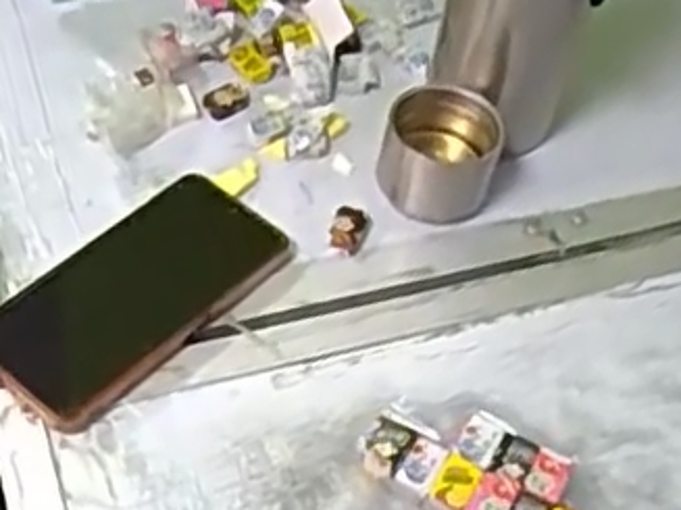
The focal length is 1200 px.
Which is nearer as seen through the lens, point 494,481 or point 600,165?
point 494,481

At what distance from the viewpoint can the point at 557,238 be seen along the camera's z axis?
0.672 m

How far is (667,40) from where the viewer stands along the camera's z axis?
788mm

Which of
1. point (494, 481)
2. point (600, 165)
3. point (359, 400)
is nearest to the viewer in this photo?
point (494, 481)

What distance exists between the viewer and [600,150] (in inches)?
28.68

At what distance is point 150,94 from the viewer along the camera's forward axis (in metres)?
0.684

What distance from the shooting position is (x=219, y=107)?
0.709 m

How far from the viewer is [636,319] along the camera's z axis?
646 mm

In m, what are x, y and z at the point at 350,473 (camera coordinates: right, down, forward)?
(0.005, 0.104, 0.569)

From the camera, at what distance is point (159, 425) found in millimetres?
580

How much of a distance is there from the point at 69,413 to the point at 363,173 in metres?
0.223

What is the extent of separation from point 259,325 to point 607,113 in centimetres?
26.5

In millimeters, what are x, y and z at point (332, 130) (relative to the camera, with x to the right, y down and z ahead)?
(-5, -72, 704)

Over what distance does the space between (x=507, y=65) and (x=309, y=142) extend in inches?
4.63

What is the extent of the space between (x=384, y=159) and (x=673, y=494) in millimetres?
232

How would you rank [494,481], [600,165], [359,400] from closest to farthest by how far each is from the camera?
[494,481] → [359,400] → [600,165]

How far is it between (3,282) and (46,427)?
10.1cm

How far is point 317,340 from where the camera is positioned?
2.030ft

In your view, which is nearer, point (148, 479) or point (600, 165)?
point (148, 479)

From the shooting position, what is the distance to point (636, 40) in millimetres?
779

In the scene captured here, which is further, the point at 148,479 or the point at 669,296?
the point at 669,296

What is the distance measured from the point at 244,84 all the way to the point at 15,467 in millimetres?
281

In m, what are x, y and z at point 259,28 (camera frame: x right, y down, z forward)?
(-0.050, -0.140, 0.745)
